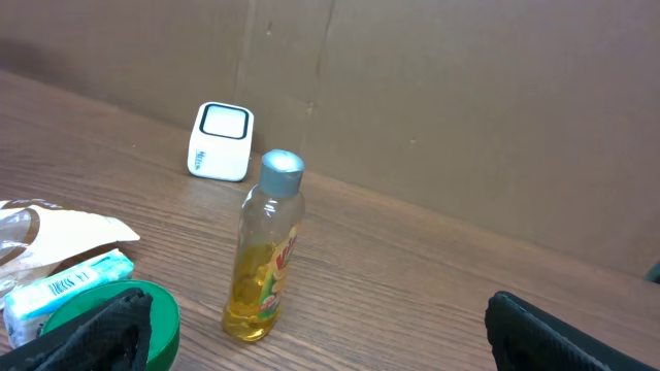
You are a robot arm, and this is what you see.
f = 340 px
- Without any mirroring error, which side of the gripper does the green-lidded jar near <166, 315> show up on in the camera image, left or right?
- left
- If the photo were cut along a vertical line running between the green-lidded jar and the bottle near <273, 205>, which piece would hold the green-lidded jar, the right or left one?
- left
